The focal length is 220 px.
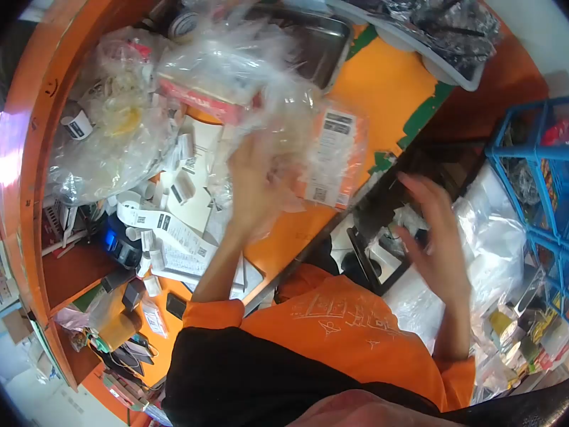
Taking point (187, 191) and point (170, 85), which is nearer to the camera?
point (170, 85)

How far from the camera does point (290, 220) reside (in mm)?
459

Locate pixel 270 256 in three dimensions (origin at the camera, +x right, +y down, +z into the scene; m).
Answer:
(-0.033, 0.099, 0.494)

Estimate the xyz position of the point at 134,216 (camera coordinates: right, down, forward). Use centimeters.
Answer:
(-36.0, 0.6, 43.6)

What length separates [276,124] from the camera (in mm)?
288

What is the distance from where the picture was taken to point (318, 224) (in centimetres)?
45.4

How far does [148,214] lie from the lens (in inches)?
18.31

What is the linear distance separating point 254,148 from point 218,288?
0.781ft

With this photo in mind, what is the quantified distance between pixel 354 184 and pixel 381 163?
0.339 feet

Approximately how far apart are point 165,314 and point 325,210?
0.580 m

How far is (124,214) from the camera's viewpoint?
42.5 cm

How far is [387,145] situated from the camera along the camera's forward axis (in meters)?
0.391

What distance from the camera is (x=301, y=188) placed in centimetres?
36.4

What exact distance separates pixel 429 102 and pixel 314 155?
0.304m

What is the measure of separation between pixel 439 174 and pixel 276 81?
2.878 ft

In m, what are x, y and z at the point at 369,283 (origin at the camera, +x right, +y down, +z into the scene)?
(0.253, 0.210, 0.599)

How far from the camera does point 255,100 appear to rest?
0.309 metres

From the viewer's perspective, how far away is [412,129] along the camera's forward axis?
378 mm

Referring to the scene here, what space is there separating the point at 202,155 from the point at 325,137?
27.6cm
